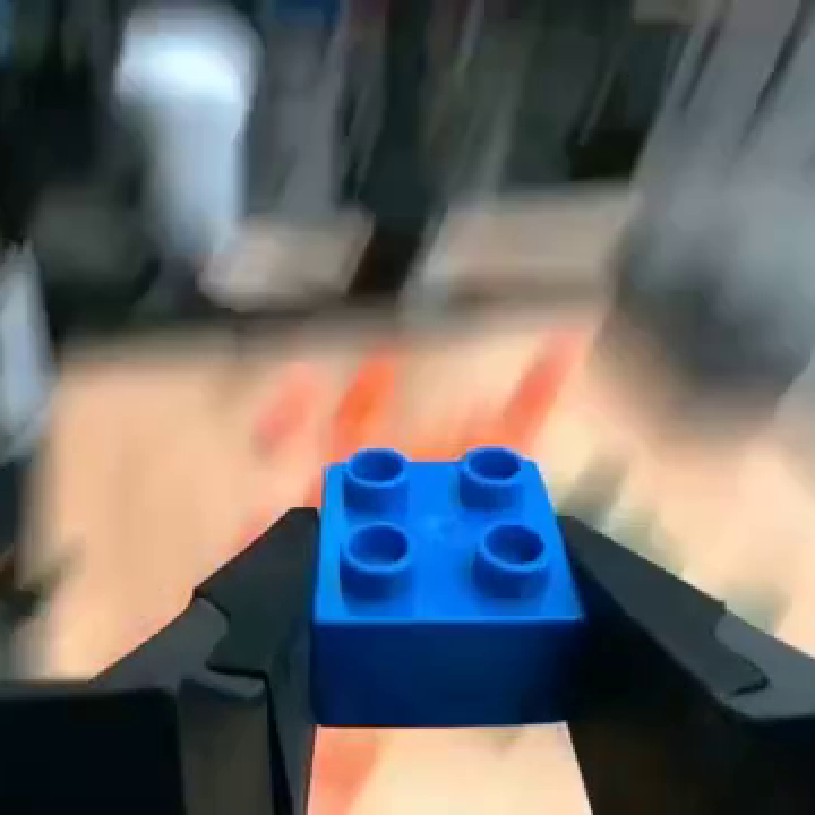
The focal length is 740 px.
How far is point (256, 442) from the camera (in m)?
0.657
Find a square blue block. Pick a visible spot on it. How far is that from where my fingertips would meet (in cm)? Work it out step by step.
Where the fingertips would meet: pixel (451, 537), depth ≈ 10.9 cm
Square blue block: pixel (449, 576), depth ≈ 8.3 cm
Forward = object depth − fingertip depth = 8.3 − 10.9 = -2.6 cm
Right of the fingertips ≈ -0.3 cm
Down from the fingertips ≈ 0.0 cm
Distance = √(forward² + right² + down²) = √((-2.6)² + (-0.3)² + 0.0²) = 2.6 cm
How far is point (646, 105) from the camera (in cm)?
260.4
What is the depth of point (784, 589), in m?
0.576
